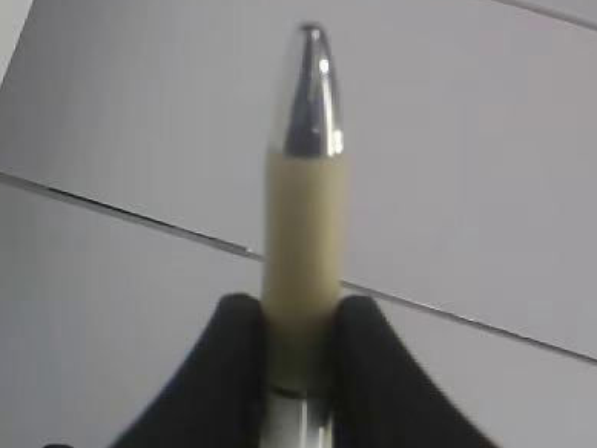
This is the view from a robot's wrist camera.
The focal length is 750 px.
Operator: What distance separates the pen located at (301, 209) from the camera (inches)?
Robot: Close to 3.8 inches.
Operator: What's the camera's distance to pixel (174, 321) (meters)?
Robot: That's 0.948 meters.
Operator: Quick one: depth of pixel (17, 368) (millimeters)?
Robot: Around 957 millimeters.
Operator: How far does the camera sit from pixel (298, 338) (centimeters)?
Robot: Somewhere near 10.7 centimeters.
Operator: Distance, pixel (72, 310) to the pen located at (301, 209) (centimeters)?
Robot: Close to 90.5 centimeters.
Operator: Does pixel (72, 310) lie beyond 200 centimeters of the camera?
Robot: No.
